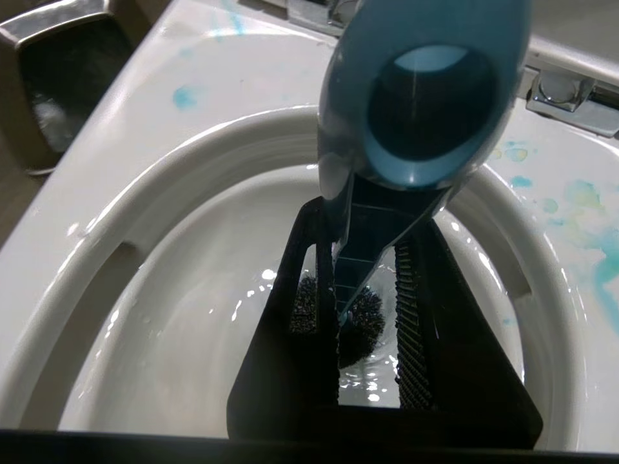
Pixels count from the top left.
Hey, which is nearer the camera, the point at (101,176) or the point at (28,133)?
The point at (101,176).
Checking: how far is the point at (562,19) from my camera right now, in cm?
21.6 cm.
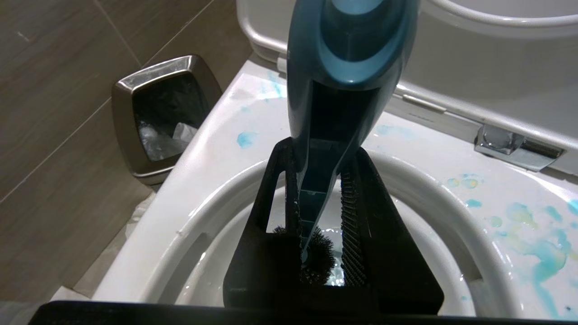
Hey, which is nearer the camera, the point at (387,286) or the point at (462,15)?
The point at (387,286).
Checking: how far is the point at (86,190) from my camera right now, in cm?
56.0 cm.
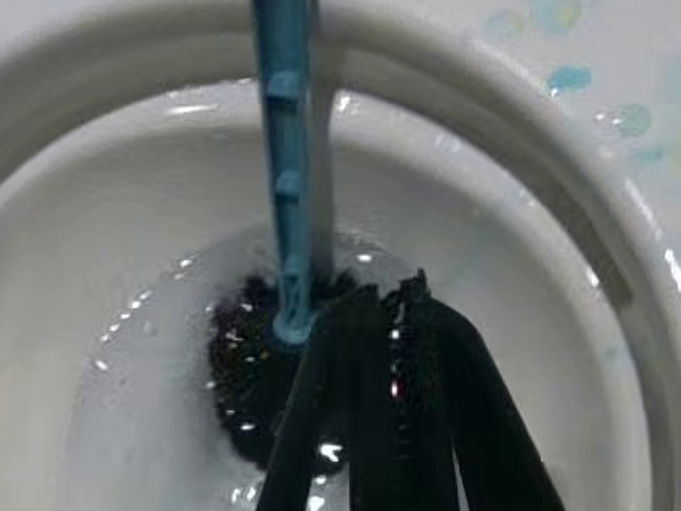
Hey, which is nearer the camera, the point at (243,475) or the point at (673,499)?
The point at (673,499).
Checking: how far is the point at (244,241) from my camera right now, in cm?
42.3 cm.
